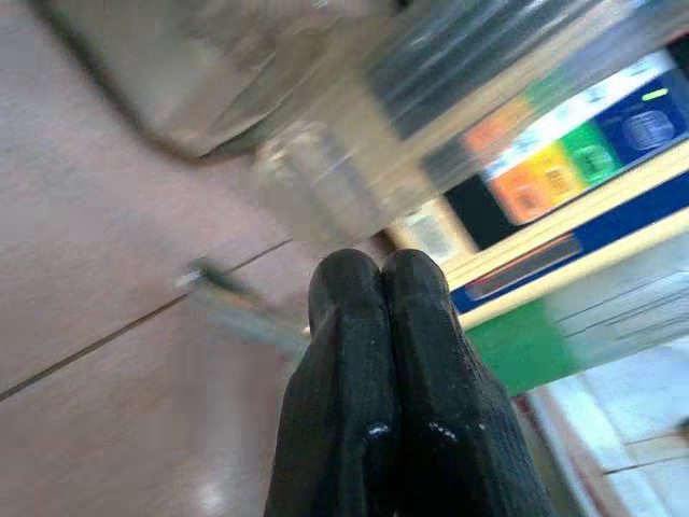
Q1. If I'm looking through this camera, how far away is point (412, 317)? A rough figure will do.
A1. 7 cm

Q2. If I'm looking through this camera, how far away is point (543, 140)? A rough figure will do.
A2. 25 cm

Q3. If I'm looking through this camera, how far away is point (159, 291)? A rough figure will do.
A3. 16 cm

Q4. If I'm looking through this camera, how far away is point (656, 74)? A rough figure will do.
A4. 22 cm

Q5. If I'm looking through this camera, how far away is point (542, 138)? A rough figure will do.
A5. 25 cm

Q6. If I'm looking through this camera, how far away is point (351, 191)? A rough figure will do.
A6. 24 cm

